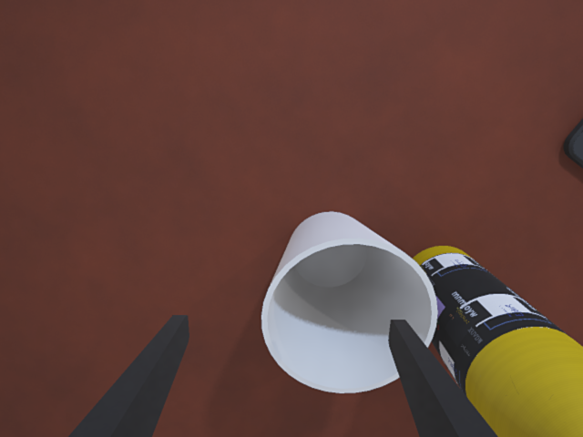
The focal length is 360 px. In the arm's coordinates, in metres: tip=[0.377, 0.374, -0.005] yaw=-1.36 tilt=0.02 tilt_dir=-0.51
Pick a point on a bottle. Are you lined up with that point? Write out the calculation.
Bottle: pixel (504, 350)
Spot straight below the gripper: (289, 267)
Error right in the picture ≈ 0.100 m
Error up in the picture ≈ -0.030 m
Picture right, in the arm's axes = (cos(yaw), sin(yaw)) = (cos(-1.36), sin(-1.36)) = (0.209, -0.978)
Picture up, in the arm's axes = (-sin(yaw), cos(yaw)) = (0.978, 0.209)
Move = error right * picture right + error up * picture up = 0.100 * (0.209, -0.978) + (-0.030) * (0.978, 0.209) = (-0.008, -0.104) m
New position = tip + move = (0.377, 0.374) + (-0.008, -0.104) = (0.369, 0.270) m
Length of the move = sqrt((-0.008)^2 + (-0.104)^2) = 0.104 m
Lined up (within 0.02 m)? 0.104 >= 0.02, so no
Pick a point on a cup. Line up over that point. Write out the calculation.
Cup: pixel (343, 305)
Spot straight below the gripper: (289, 267)
Error right in the picture ≈ 0.040 m
Error up in the picture ≈ -0.060 m
Picture right, in the arm's axes = (cos(yaw), sin(yaw)) = (cos(-1.36), sin(-1.36)) = (0.209, -0.978)
Picture up, in the arm's axes = (-sin(yaw), cos(yaw)) = (0.978, 0.209)
Move = error right * picture right + error up * picture up = 0.040 * (0.209, -0.978) + (-0.060) * (0.978, 0.209) = (-0.050, -0.052) m
New position = tip + move = (0.377, 0.374) + (-0.050, -0.052) = (0.327, 0.322) m
Length of the move = sqrt((-0.050)^2 + (-0.052)^2) = 0.072 m
Lined up before moving (within 0.02 m)? 0.072 >= 0.02, so no
